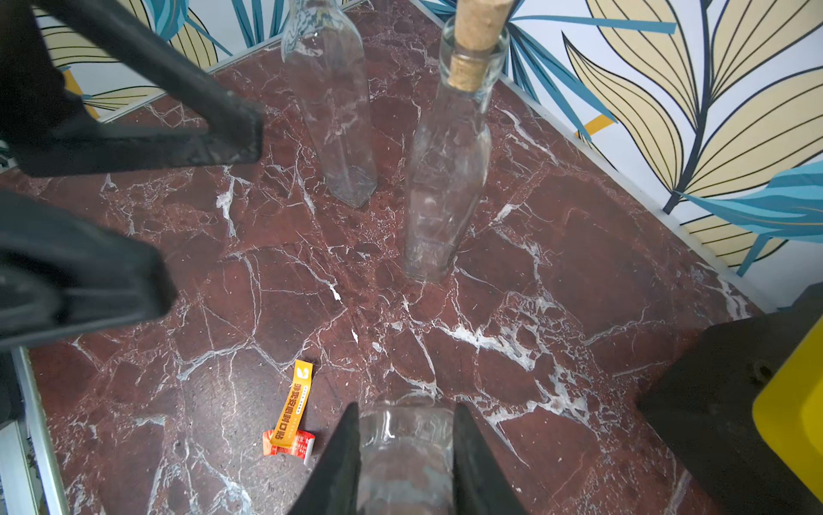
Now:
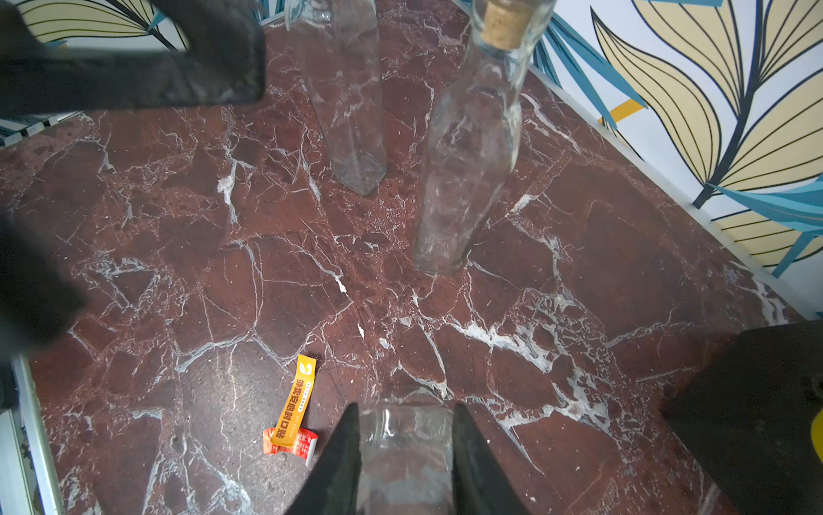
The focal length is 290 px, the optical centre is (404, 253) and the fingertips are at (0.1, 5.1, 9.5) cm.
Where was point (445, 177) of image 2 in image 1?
[426, 192]
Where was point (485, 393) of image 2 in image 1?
[472, 391]
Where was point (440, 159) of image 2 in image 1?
[421, 177]
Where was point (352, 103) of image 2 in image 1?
[343, 122]
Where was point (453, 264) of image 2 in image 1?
[440, 271]
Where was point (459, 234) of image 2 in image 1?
[445, 242]
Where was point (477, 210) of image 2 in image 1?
[459, 221]
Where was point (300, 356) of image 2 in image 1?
[297, 362]
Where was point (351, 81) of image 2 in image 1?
[341, 102]
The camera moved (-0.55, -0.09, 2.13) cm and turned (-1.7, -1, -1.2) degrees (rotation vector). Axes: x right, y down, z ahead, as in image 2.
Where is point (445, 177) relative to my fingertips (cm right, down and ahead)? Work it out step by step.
Match in image 1: (426, 192)
Lens distortion: small
Without the rotation = (426, 192) rotated by (1.7, 1, 1.2) degrees = (433, 183)
Disparity in x = 433 − 445 = -12 px
Pixels from centre = 433 − 404 = 29 px
Depth = (focal length × move right − pixels from centre × move ahead) ÷ disparity = (290 × (-0.55) − 29 × 2.13) ÷ (-12) = (-159.5 − 61.77) ÷ (-12) = -221.27 ÷ (-12) = 18.4 cm
Right of the camera ≈ 2.6 cm
Down from the camera ≈ -4.6 cm
Offset = (right, down, depth) − fingertips = (2.6, -4.6, 18.4) − (0.1, 5.1, 9.5) = (2.5, -9.7, 8.9) cm
Between the fingers? no
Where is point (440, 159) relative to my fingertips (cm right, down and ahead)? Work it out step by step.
Match in image 1: (421, 177)
Lens distortion: small
Without the rotation = (421, 177) rotated by (1.7, 1, 1.2) degrees = (428, 168)
Disparity in x = 428 − 440 = -12 px
Pixels from centre = 428 − 404 = 24 px
Depth = (focal length × move right − pixels from centre × move ahead) ÷ disparity = (290 × (-0.55) − 24 × 2.13) ÷ (-12) = (-159.5 − 51.12) ÷ (-12) = -210.62 ÷ (-12) = 17.6 cm
Right of the camera ≈ 2.2 cm
Down from the camera ≈ -5.3 cm
Offset = (right, down, depth) − fingertips = (2.2, -5.3, 17.6) − (0.1, 5.1, 9.5) = (2.1, -10.4, 8.1) cm
Between the fingers? no
